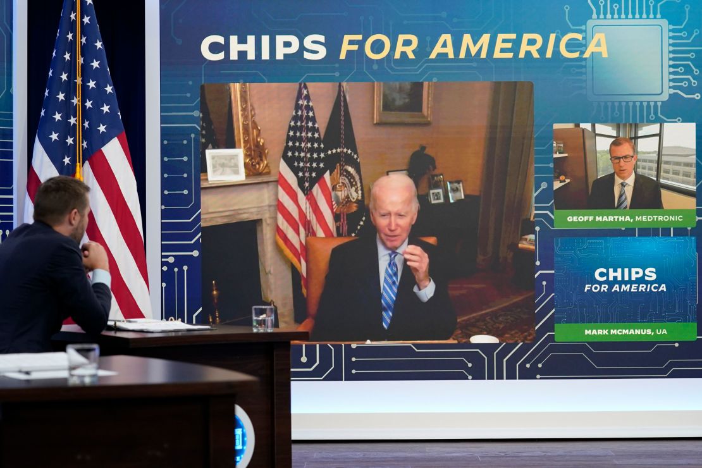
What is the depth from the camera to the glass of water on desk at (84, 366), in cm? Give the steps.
Opposite edges: (82, 343), (82, 384)
Physical size across the view ≈ 9.9 cm
Apparent size = 384 - 343 = 41 px
Focal length ≈ 1640 px
Depth = focal length * physical size / apparent size = 1640 * 9.9 / 41 = 396.0 cm
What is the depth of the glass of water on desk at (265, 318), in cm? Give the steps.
Opposite edges: (263, 305), (263, 331)
Physical size across the view ≈ 10.9 cm
Apparent size = 331 - 305 = 26 px
Depth = focal length * physical size / apparent size = 1640 * 10.9 / 26 = 687.5 cm
